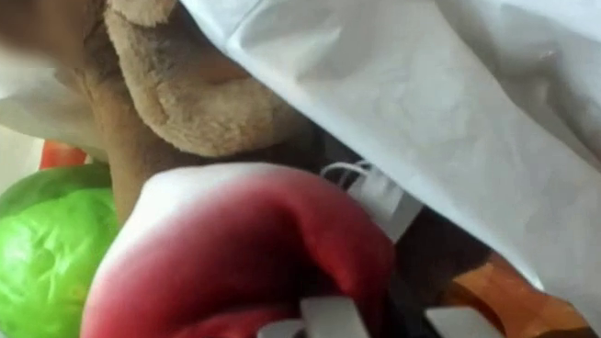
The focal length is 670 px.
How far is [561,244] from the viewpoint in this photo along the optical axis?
0.160m

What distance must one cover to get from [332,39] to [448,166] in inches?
1.51

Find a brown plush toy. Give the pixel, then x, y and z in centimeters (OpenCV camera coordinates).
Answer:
[192, 94], at (-2.6, -1.8, 16.3)

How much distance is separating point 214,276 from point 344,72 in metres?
0.054

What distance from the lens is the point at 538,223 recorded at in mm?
158

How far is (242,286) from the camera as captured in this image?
149 mm

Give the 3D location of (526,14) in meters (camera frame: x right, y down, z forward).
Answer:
(0.052, -0.036, 0.168)

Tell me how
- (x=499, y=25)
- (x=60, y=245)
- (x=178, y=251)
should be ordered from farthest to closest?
(x=60, y=245)
(x=499, y=25)
(x=178, y=251)

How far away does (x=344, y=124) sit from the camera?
5.95 inches

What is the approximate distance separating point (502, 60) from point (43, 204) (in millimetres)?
142

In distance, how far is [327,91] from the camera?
0.151 metres

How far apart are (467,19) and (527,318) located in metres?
0.131

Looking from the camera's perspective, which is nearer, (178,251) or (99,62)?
(178,251)

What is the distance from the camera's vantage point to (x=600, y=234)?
0.163 metres

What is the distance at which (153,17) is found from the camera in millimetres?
159

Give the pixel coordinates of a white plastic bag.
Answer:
(468, 50)

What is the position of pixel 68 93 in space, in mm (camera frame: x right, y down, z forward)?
(-68, -22, 192)

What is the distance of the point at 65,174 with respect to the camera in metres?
0.216

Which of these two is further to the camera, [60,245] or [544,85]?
[60,245]
